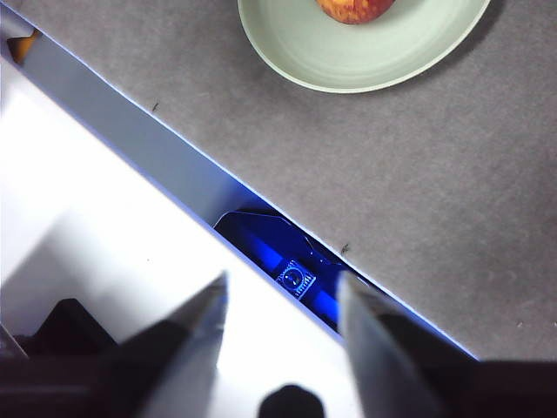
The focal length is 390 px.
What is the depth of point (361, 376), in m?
0.108
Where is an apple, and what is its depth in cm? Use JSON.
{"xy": [362, 15], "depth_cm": 28.9}
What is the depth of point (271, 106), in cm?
33.5
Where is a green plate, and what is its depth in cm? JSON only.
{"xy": [324, 54], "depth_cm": 32.2}
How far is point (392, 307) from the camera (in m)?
0.106
